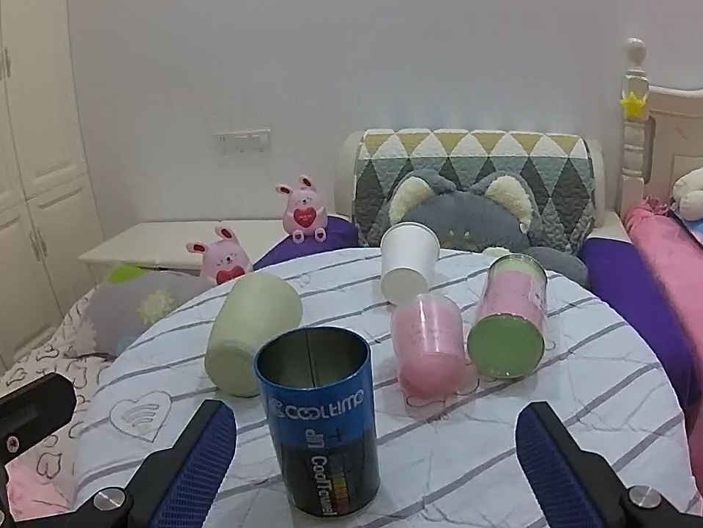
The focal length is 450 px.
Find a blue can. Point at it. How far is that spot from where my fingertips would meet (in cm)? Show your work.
Where the fingertips would meet: pixel (379, 415), depth ≈ 12.9 cm
Blue can: pixel (325, 424), depth ≈ 22.6 cm
Ahead = object depth − fingertip depth = 22.6 − 12.9 = 9.7 cm
Right of the fingertips ≈ -2.7 cm
Down from the fingertips ≈ 3.2 cm
Distance = √(ahead² + right² + down²) = √(9.7² + (-2.7)² + 3.2²) = 10.6 cm
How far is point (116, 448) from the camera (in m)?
0.312
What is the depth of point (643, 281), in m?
0.799
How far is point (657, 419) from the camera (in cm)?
30.0
